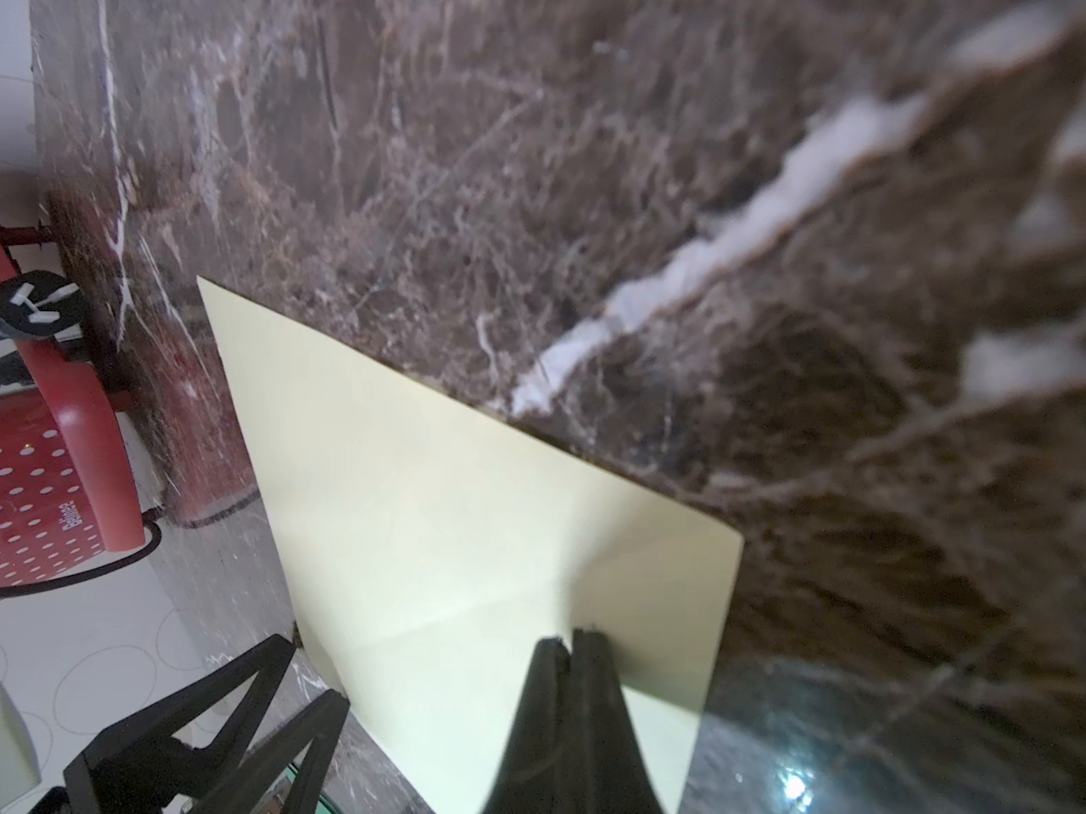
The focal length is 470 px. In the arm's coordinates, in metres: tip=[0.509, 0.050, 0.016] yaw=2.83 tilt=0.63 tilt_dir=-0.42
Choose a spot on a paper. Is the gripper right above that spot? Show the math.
Paper: at (459, 545)
Where the gripper would land: (583, 648)
Error right in the image: about -0.036 m
Error up in the image: about 0.007 m
Image right, in the arm's axes = (cos(yaw), sin(yaw)) = (cos(2.83), sin(2.83)) = (-0.952, 0.307)
Image up, in the arm's axes = (-sin(yaw), cos(yaw)) = (-0.307, -0.952)
Move = error right * image right + error up * image up = -0.036 * (-0.952, 0.307) + 0.007 * (-0.307, -0.952) = (0.032, -0.018) m
Target = tip + move = (0.509, 0.050) + (0.032, -0.018) = (0.541, 0.032) m
Length of the move = sqrt(0.032^2 + (-0.018)^2) = 0.037 m
Lined up (within 0.02 m)? 0.037 >= 0.02, so no
